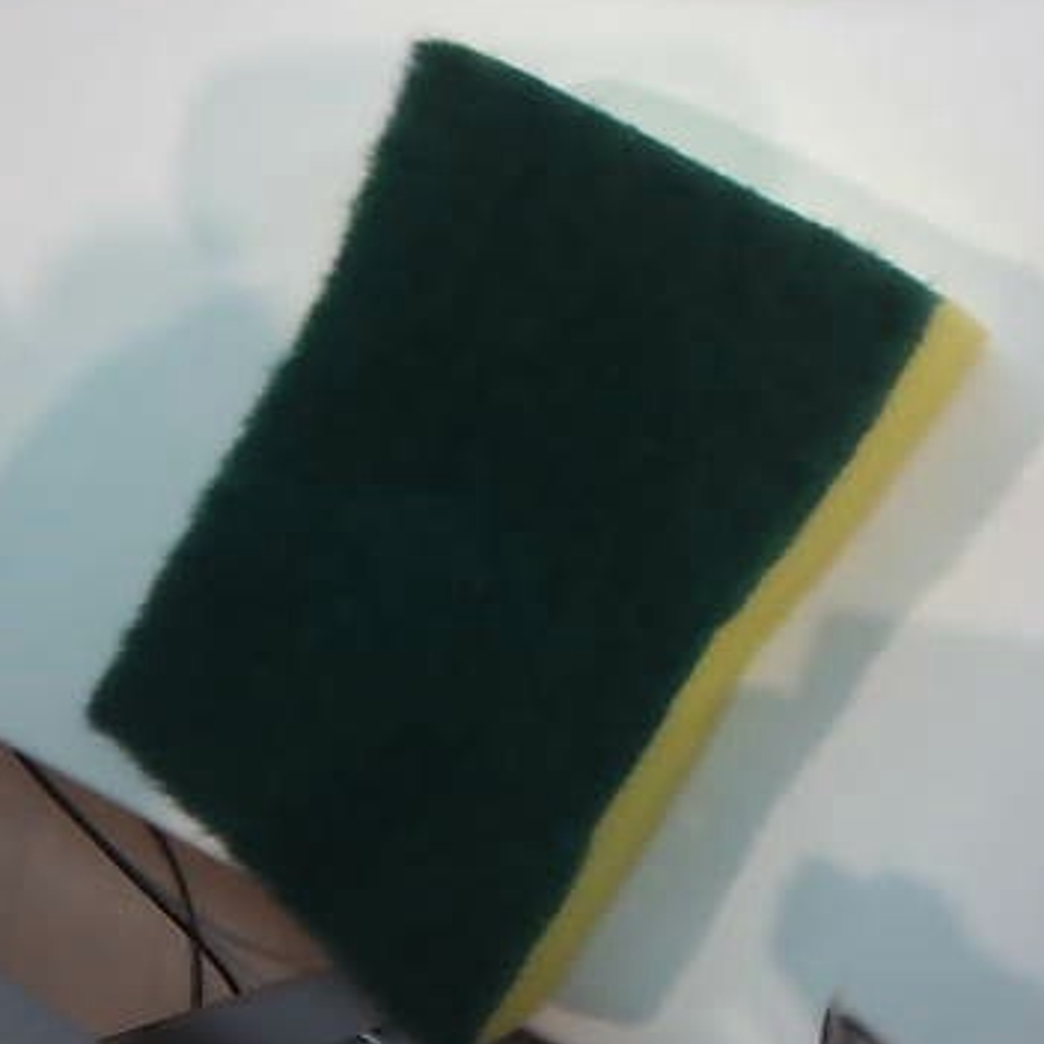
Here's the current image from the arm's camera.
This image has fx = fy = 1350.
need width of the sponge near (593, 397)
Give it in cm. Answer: ~6.9 centimeters.
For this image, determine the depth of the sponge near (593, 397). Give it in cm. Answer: ~15.2 centimeters.
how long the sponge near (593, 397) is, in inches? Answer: ~4.0 inches.
